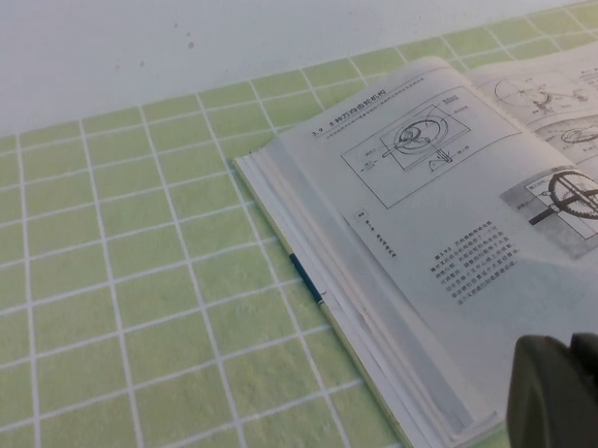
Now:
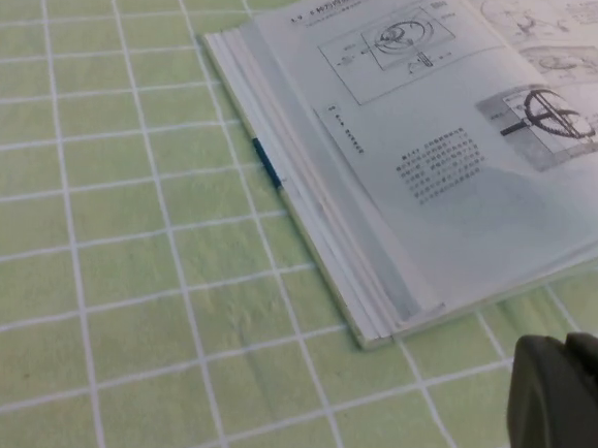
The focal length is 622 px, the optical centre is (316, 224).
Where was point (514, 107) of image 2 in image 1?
[539, 194]
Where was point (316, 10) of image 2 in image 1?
[335, 121]
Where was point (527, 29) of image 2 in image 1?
[544, 105]
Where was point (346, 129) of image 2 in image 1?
[377, 234]
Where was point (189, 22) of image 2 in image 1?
[220, 148]
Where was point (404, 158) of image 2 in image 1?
[437, 258]
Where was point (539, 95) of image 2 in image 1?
[563, 178]
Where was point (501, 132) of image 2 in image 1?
[530, 222]
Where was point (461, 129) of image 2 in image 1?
[489, 222]
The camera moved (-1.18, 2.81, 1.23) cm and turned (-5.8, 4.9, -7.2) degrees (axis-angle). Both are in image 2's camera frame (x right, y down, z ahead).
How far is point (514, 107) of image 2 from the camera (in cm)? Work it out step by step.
Same point in image 1: (539, 194)
Lens distortion: small
With the camera's turn undone = (539, 194) rotated by (5.8, -4.9, 7.2) degrees = (488, 157)
Shift in y = 157 - 107 = 50 px
Pixels from centre = 157 - 224 = -67 px
Depth = (focal length · move down - pixels from centre · move ahead) / shift = (622 · 2.81 - (-67) · 1.23) / 50 = (1747.82 - (-82.41)) / 50 = 1830.23 / 50 = 36.6 cm
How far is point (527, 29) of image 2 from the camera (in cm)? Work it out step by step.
Same point in image 1: (544, 105)
Lens distortion: small
With the camera's turn undone = (544, 105) rotated by (5.8, -4.9, 7.2) degrees = (507, 69)
Shift in y = 69 - 29 = 40 px
Pixels from centre = 69 - 224 = -155 px
Depth = (focal length · move down - pixels from centre · move ahead) / shift = (622 · 2.81 - (-155) · 1.23) / 40 = (1747.82 - (-190.65)) / 40 = 1938.47 / 40 = 48.5 cm
